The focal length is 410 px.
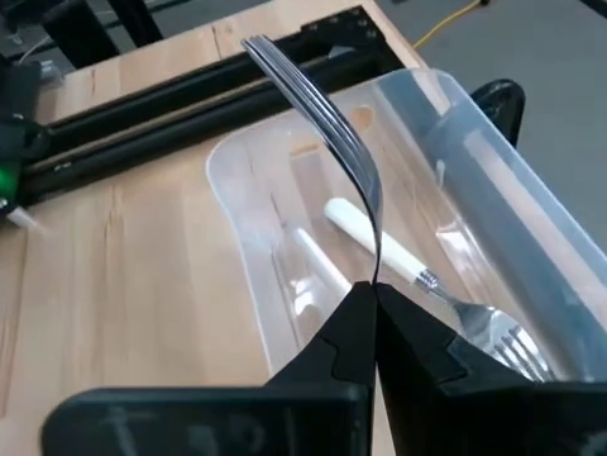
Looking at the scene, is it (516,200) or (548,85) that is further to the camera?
(548,85)

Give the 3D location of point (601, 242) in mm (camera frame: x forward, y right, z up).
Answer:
(1104, 857, -42)

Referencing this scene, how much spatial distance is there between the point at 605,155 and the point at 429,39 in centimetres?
92.6

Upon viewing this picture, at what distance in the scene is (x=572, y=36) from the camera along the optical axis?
1.61 metres

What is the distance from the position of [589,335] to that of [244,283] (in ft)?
0.65

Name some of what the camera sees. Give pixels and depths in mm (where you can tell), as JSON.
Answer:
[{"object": "white-handled fork", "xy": [401, 265], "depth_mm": 242}, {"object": "clear plastic bin", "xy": [521, 241]}, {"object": "plain silver fork", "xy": [331, 127]}]

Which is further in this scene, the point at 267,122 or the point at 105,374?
the point at 267,122

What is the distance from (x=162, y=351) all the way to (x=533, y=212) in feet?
0.73

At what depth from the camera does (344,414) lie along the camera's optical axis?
0.113 ft

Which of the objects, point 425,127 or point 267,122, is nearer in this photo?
point 425,127

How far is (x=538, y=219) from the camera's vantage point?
179 millimetres

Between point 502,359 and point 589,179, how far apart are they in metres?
1.33

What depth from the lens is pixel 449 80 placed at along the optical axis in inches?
8.40

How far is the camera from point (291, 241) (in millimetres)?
280

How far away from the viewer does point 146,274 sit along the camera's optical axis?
11.66 inches

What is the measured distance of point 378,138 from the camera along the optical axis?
309 millimetres

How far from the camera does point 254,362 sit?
9.44 inches

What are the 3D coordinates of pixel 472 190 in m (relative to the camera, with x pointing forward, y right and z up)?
(0.238, 0.101, 0.022)
